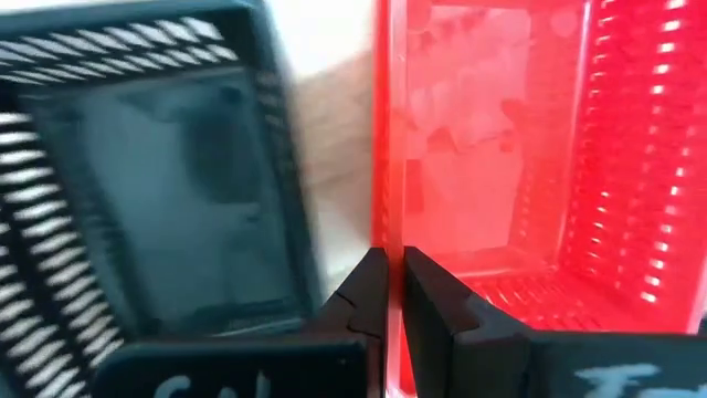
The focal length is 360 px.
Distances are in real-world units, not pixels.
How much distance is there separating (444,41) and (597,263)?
130 mm

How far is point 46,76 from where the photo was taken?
13.8 centimetres

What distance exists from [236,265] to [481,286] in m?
0.121

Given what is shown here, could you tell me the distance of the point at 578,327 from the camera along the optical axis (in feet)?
0.503

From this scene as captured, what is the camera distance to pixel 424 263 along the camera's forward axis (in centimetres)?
9.1

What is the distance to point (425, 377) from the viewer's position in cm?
7.3

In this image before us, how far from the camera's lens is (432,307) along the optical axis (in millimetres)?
68

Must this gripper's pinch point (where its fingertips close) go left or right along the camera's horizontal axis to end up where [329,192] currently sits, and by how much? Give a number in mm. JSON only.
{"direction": "left", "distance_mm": 23}

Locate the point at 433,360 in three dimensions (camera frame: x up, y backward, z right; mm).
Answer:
(-30, -68, 15)

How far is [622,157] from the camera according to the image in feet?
0.527

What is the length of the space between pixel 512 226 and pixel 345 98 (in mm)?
107

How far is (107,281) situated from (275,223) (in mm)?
83

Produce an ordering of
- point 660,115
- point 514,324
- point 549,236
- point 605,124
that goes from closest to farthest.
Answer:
point 514,324 → point 660,115 → point 605,124 → point 549,236

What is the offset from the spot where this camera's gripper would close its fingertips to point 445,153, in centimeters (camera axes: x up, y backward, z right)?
(4.3, -6.0, 3.2)

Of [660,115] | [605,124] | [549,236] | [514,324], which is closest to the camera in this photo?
[514,324]

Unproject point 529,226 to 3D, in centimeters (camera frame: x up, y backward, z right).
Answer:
(-1.2, -18.6, 9.0)

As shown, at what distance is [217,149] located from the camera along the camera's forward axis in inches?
6.14

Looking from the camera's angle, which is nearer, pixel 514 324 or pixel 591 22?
pixel 514 324

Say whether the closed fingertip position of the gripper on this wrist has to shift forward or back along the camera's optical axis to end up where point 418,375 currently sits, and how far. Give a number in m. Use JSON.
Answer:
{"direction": "back", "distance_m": 0.030}

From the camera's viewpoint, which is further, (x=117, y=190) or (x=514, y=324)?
(x=117, y=190)

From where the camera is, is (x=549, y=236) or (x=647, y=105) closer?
(x=647, y=105)

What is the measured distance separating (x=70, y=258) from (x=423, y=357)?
0.167 metres

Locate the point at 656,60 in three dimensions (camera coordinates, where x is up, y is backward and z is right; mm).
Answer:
(59, -146, 124)

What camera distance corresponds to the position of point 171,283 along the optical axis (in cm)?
17.1

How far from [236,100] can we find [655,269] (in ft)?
0.626

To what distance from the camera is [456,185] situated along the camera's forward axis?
0.573ft

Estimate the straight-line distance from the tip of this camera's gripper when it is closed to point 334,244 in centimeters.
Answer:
7.0
